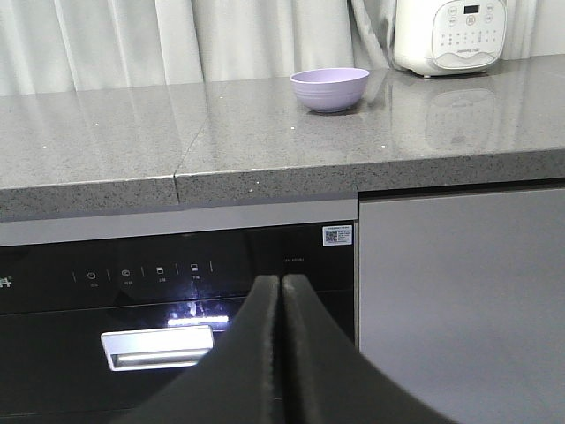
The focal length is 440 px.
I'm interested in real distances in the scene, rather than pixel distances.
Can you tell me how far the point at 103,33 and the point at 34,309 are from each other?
72.8cm

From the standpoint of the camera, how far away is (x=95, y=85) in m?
1.14

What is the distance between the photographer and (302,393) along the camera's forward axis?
0.07 metres

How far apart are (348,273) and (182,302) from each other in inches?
9.55

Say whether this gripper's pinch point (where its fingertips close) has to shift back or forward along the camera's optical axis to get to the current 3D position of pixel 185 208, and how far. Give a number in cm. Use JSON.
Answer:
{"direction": "forward", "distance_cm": 45.1}

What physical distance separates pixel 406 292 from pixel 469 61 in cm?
53.5

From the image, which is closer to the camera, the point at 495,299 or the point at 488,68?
the point at 495,299

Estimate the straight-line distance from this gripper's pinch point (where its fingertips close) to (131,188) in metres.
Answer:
0.47

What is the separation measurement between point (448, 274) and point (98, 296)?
1.628ft

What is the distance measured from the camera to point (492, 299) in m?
0.65

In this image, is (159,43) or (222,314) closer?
(222,314)

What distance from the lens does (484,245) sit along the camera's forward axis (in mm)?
603

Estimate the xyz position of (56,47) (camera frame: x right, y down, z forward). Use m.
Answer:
(-0.555, -0.376, 1.104)

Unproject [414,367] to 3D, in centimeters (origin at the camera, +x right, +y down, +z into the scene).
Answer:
(20.8, 26.6, 70.4)

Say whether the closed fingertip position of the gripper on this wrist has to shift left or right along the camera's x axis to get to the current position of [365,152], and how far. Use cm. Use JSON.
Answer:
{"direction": "right", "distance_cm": 10.8}

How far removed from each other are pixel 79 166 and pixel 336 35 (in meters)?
0.73

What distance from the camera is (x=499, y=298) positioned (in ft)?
2.11

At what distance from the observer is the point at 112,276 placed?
0.62 m

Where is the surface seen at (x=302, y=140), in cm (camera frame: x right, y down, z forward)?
(2.9, -8.5, 63.5)

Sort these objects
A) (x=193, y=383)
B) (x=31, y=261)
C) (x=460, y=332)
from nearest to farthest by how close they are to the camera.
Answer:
(x=193, y=383) → (x=31, y=261) → (x=460, y=332)

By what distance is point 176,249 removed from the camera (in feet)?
1.99

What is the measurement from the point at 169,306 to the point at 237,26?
2.396ft

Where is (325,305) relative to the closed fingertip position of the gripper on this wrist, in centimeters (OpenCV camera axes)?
(6.4, 12.6, 53.1)

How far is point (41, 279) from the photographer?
24.49 inches

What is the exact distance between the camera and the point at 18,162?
24.87 inches

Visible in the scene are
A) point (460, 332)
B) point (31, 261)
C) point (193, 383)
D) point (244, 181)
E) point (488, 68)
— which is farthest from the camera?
point (488, 68)

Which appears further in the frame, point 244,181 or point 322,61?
point 322,61
